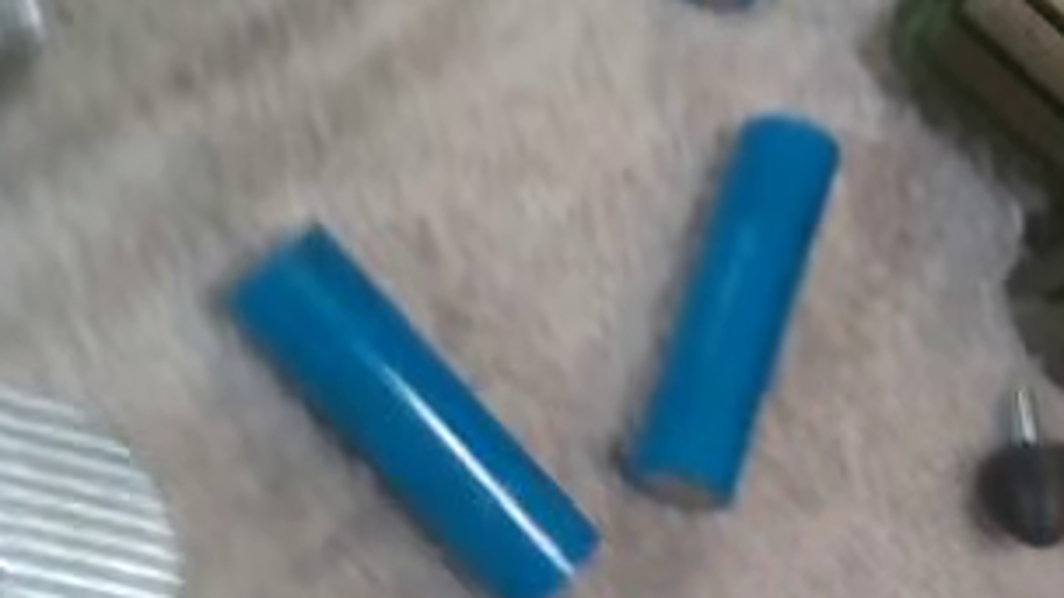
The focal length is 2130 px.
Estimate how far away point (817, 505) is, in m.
0.349
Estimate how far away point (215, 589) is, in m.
0.301
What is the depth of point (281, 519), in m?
0.308
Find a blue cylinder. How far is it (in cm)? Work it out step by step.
Pixel: (309, 309)
Edge pixels: (262, 258), (562, 581)
Apparent span = sqrt((562 - 262)^2 + (581 - 258)^2) = 441 px
True span ≈ 6.3 cm
Depth = focal length * true span / apparent span = 2130 * 6.3 / 441 = 30.4 cm
